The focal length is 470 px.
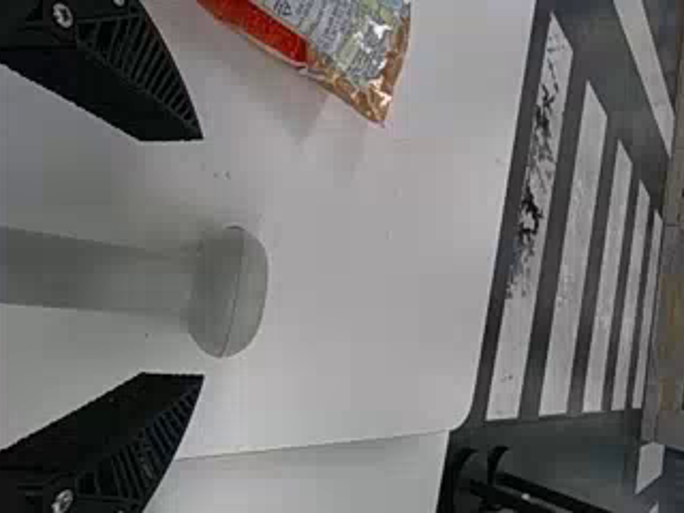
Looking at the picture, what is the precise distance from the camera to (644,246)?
184.49 inches

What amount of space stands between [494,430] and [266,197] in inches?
94.08

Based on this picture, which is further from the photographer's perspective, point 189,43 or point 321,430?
point 321,430

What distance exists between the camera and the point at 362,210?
38.4 cm

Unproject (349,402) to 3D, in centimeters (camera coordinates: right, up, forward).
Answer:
(0.7, -12.2, 38.7)

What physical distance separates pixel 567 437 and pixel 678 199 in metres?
3.899

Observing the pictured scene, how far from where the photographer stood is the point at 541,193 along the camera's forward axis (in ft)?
8.479

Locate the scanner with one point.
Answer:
(229, 291)

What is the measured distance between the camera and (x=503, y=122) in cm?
55.7

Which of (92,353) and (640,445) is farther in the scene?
(640,445)

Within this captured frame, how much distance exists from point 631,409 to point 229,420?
5629mm

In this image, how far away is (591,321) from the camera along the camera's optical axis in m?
3.442

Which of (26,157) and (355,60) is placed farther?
(355,60)

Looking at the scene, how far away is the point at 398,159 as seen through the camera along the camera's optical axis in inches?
16.34

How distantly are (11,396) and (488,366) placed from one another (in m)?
2.239

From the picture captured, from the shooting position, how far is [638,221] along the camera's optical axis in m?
4.391

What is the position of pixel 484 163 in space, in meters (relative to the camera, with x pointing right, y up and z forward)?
(0.165, 0.108, 0.529)

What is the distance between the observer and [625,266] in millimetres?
4121
